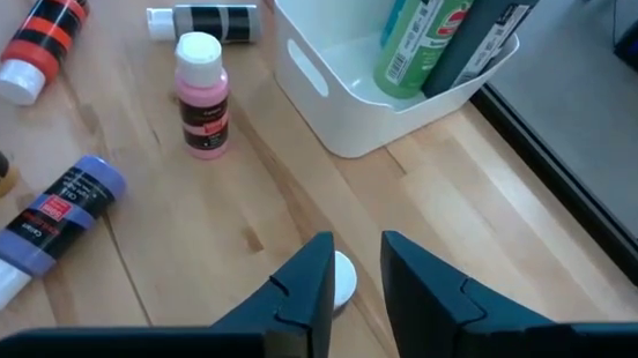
**Does the right half of the photo contain more or less of the orange bottle located at (35, 52) than the left half?**
less

**If a person described the orange bottle located at (35, 52) as being to the left of the pink bottle located at (201, 79) here, did they make an error?**
no

**A vertical line starts at the photo's centre and slides sideways. To reach a side edge without ever crossing the white cap located at (20, 80), which way should it slide, left or right?**
right

